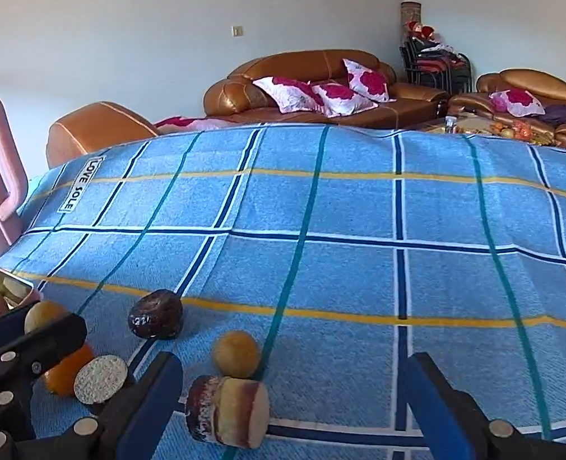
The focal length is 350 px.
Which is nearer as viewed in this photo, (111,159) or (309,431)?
(309,431)

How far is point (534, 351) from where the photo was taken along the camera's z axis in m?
0.153

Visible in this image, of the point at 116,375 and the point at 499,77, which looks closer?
the point at 116,375

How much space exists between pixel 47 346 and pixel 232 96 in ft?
7.865

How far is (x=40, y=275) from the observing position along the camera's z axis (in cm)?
28.2

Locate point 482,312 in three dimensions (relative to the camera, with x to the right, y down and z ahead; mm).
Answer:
(127, 50, 188)

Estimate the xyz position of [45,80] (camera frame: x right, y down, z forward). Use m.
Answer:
(-1.522, -1.009, 1.678)

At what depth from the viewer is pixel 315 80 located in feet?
8.665

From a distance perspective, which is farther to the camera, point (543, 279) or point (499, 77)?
point (499, 77)

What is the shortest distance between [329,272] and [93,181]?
0.333 metres

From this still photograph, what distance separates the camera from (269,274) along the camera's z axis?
0.246 metres

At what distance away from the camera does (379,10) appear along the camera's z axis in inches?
130.31

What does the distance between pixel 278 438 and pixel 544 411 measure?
0.139 metres

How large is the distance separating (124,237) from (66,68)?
2.192 metres

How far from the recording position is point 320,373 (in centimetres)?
17.1

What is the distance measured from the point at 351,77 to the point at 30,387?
10.123 feet

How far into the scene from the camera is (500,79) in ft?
9.206

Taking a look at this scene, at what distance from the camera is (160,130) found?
1.161m

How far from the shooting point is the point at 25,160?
1.755 m

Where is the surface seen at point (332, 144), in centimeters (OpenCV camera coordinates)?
(5.0, -8.8, 34.3)

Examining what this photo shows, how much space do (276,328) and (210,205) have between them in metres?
0.161

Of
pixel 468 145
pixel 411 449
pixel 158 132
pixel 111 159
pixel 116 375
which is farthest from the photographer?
pixel 158 132

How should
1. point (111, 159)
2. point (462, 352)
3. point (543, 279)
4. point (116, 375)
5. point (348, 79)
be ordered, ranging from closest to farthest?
point (116, 375) → point (462, 352) → point (543, 279) → point (111, 159) → point (348, 79)
